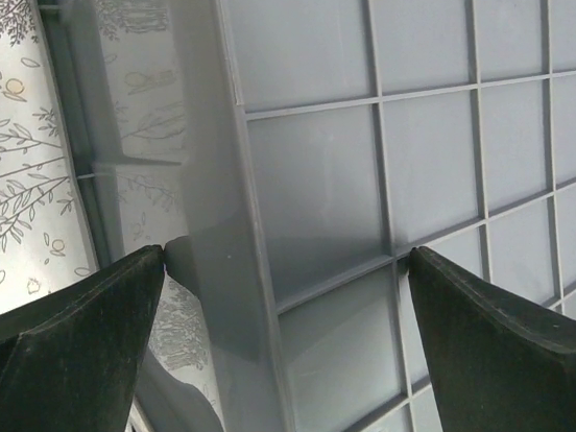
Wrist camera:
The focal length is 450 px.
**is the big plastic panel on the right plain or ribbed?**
It's ribbed, with raised lines forming a grid across it.

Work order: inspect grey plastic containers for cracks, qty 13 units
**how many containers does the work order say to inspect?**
The work order says to inspect 13 units.

**Which way must you shift to be aligned with the crate at [433, 119]: left or right?**
Right for the crate at [433, 119].

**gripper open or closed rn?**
Open, fingers apart.

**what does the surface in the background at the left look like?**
It's a pale surface with a dark leafy or sprig-like print.

